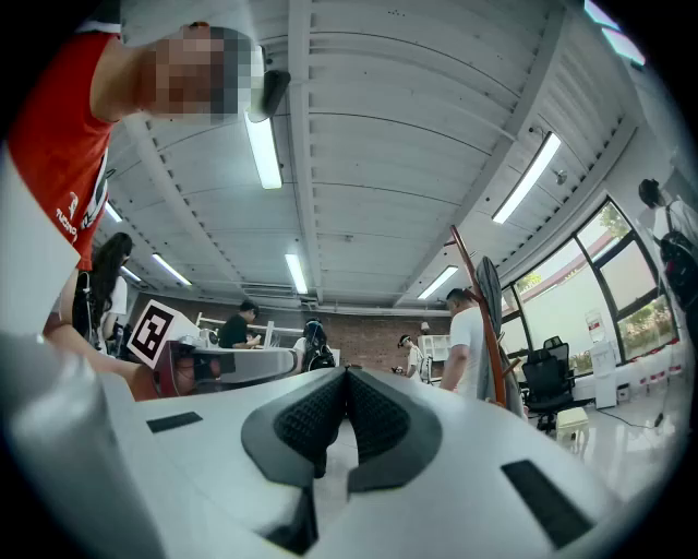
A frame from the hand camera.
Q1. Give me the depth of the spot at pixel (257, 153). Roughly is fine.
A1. The distance between the lens and the spot at pixel (257, 153) is 105 cm.

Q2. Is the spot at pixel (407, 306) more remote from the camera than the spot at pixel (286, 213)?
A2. yes

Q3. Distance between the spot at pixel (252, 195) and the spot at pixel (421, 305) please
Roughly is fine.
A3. The spot at pixel (421, 305) lies at a distance from the spot at pixel (252, 195) of about 447 cm.

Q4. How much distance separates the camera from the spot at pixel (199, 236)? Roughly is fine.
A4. The distance from the camera to the spot at pixel (199, 236) is 216 cm.

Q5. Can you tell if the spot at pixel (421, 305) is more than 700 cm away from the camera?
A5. no

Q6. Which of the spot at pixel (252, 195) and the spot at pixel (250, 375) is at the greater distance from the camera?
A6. Between the spot at pixel (252, 195) and the spot at pixel (250, 375), the one lying at greater depth is the spot at pixel (252, 195).

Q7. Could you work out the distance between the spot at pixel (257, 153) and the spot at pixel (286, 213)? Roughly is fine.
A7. The spot at pixel (286, 213) lies at a distance from the spot at pixel (257, 153) of about 99 cm.

